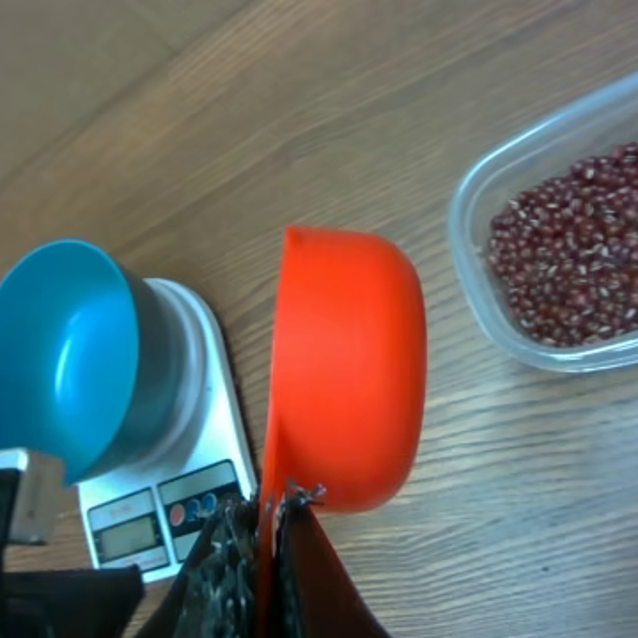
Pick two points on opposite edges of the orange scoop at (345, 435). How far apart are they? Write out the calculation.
Real span ≈ 2.6 cm
Edges: (267, 429), (417, 442)
Span in the image = √((417 - 267)² + (442 - 429)²) = 151 px
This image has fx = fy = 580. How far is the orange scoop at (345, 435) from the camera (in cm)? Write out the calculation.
Distance = focal length × real span / span in the image = 580 × 2.6 / 151 = 10.0 cm
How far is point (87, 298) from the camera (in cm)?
43.7
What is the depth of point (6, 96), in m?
0.536
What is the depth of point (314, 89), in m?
0.439
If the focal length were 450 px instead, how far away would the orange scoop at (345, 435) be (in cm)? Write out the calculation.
Distance = focal length × real span / span in the image = 450 × 2.6 / 151 = 7.7 cm
